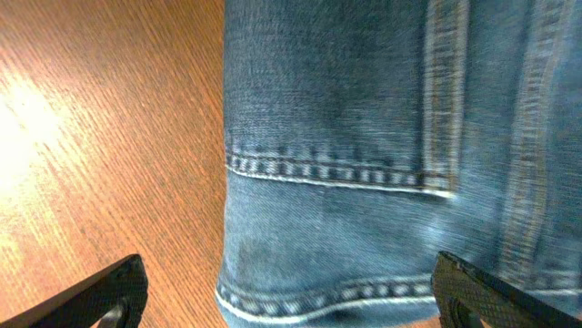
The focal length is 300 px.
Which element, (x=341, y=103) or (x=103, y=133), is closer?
(x=341, y=103)

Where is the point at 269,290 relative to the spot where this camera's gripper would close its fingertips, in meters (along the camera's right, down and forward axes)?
(-0.009, 0.021, 0.034)

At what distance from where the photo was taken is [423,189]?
0.134 metres

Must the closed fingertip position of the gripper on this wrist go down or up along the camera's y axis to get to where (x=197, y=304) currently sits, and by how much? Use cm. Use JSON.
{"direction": "down", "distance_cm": 5.1}

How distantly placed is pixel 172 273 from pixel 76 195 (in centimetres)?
7.2

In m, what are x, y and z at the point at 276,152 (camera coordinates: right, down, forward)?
(-0.007, -0.005, 0.129)

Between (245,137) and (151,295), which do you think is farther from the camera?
(151,295)

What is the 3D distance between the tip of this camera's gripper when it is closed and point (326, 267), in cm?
4.1

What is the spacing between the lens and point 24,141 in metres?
0.168

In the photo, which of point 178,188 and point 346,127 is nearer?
point 346,127

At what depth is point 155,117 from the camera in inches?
6.77

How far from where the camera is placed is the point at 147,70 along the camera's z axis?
171mm

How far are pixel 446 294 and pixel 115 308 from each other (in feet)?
0.316

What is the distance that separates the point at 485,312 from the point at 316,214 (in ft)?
0.227

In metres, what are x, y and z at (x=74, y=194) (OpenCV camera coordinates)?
(-0.128, 0.017, 0.171)

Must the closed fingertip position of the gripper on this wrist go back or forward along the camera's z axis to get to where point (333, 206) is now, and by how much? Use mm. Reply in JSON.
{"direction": "forward", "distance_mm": 34}

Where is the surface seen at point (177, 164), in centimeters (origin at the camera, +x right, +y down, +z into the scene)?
(-6.7, 0.0, 17.4)

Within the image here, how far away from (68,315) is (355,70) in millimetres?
126

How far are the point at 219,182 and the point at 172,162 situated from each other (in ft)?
0.098

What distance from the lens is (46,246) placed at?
171mm

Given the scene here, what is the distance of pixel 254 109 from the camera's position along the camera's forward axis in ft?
0.428

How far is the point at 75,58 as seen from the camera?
0.168 meters

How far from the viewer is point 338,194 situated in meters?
0.130

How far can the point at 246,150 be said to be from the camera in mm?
132

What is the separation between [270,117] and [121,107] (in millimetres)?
100
